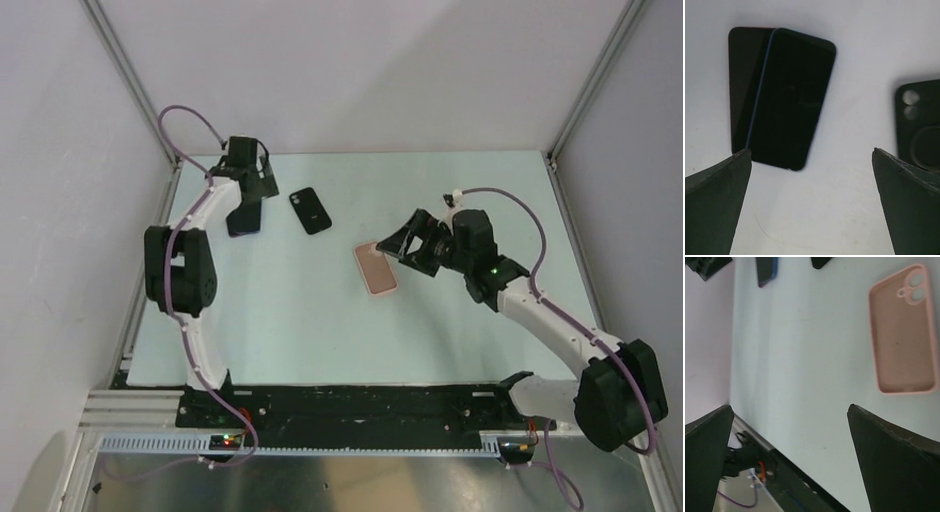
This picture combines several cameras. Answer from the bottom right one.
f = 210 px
- the pink phone case at (906, 336) width (real) (mm): 78
- the pink phone case at (906, 336) measured length (mm): 152
- the pink phone case at (906, 336) distance from viewpoint (mm): 259
